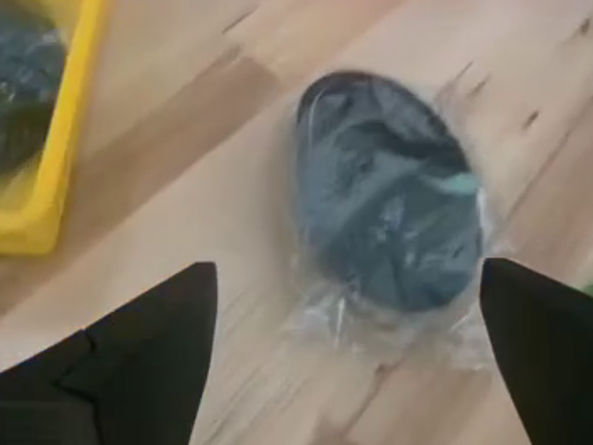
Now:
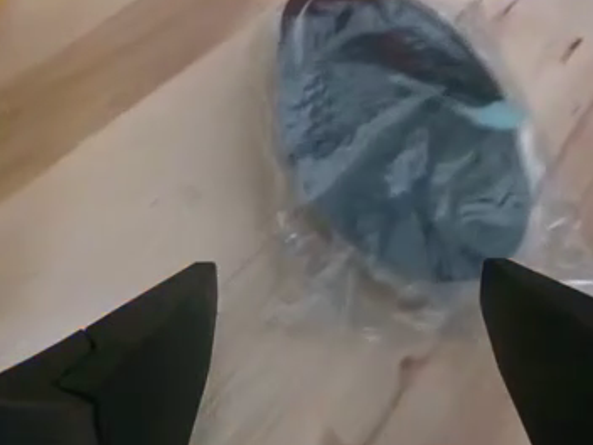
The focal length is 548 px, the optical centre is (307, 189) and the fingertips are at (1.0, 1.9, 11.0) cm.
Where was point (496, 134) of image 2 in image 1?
[457, 198]
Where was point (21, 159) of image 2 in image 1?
[107, 210]
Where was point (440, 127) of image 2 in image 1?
[414, 193]
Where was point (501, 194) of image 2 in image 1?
[455, 247]
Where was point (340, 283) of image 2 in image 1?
[334, 310]
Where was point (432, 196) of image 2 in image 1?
[403, 247]
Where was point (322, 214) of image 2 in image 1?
[323, 258]
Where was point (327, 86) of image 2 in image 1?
[331, 161]
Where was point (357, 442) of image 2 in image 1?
[343, 425]
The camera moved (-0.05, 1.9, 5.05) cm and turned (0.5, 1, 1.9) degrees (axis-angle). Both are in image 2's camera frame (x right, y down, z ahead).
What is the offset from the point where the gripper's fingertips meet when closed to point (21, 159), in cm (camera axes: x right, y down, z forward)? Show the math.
Match in image 1: (107, 210)
Lens distortion: small
Corrected for the turn = (107, 210) rotated by (-0.5, -1, -1.9) degrees = (97, 222)
Disparity in x = 97 - 21 = 76 px
Pixels from centre = 97 - 307 = -210 px
Depth = (focal length * move right - pixels from centre * move ahead) / disparity = (548 * (-0.05) - (-210) * 5.05) / 76 = (-27.4 - (-1060.5)) / 76 = 1033.1 / 76 = 13.6 cm
Right of the camera = (x - centre x) * depth / focal length = (21 - 307) * 13.6 / 548 = -7.1 cm
Down from the camera = (y - centre y) * depth / focal length = (159 - 189) * 13.6 / 548 = -0.7 cm
Offset = (right, down, depth) - fingertips = (-7.1, -0.7, 13.6) - (1.0, 1.9, 11.0) = (-8.1, -2.6, 2.6) cm
Between the fingers? no
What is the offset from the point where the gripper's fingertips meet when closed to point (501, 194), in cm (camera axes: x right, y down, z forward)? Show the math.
Match in image 1: (455, 247)
Lens distortion: small
Corrected for the turn = (455, 247) rotated by (-0.5, -1, -1.9) degrees = (447, 247)
Disparity in x = 447 - 501 = -54 px
Pixels from centre = 447 - 307 = 140 px
Depth = (focal length * move right - pixels from centre * move ahead) / disparity = (548 * (-0.05) - 140 * 5.05) / (-54) = (-27.4 - 707) / (-54) = -734.4 / (-54) = 13.6 cm
Right of the camera = (x - centre x) * depth / focal length = (501 - 307) * 13.6 / 548 = 4.8 cm
Down from the camera = (y - centre y) * depth / focal length = (194 - 189) * 13.6 / 548 = 0.1 cm
Offset = (right, down, depth) - fingertips = (4.8, 0.1, 13.6) - (1.0, 1.9, 11.0) = (3.8, -1.8, 2.6) cm
Between the fingers? no
